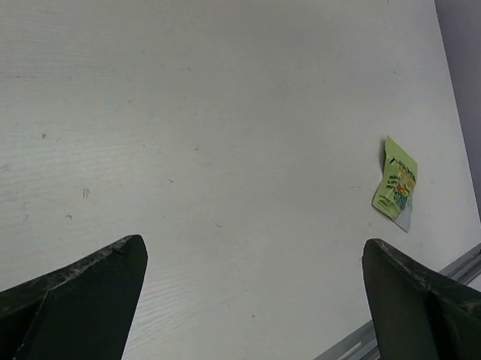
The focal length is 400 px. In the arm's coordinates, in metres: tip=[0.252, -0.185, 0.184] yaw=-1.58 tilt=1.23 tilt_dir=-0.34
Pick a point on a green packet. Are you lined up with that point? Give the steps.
Green packet: at (397, 187)
Where the gripper would land if it went straight down: (93, 265)
Error right in the image: about 0.367 m
Error up in the image: about 0.115 m
Image right, in the arm's axes = (cos(yaw), sin(yaw)) = (cos(-1.58), sin(-1.58)) = (-0.009, -1.000)
Image up, in the arm's axes = (-sin(yaw), cos(yaw)) = (1.000, -0.009)
Move = error right * image right + error up * image up = 0.367 * (-0.009, -1.000) + 0.115 * (1.000, -0.009) = (0.112, -0.368) m
New position = tip + move = (0.252, -0.185) + (0.112, -0.368) = (0.364, -0.553) m
Length of the move = sqrt(0.112^2 + (-0.368)^2) = 0.385 m
Lined up (within 0.02 m)? 0.385 >= 0.02, so no
